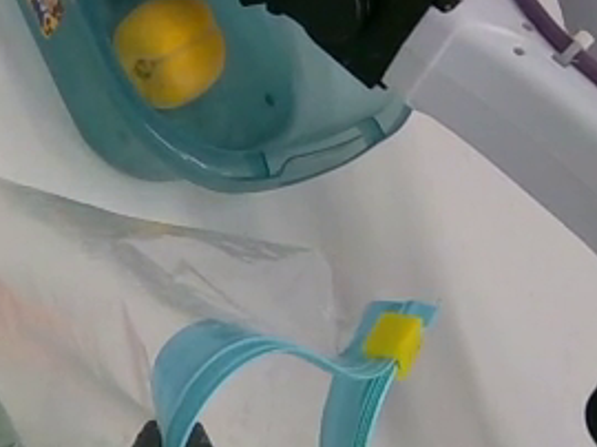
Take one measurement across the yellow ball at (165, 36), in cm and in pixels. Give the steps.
True size: about 5.9 cm
Endpoints: (148, 1), (195, 96)
Size in pixels = sqrt((195 - 148)^2 + (96 - 1)^2) = 106 px
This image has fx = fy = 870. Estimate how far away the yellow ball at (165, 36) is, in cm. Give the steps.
Distance = focal length * true size / size in pixels = 870 * 5.9 / 106 = 48.4 cm
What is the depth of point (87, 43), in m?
0.43
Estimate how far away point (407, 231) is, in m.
0.64
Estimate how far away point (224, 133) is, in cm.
54.2
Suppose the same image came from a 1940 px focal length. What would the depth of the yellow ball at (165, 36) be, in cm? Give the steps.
Distance = focal length * true size / size in pixels = 1940 * 5.9 / 106 = 108.0 cm
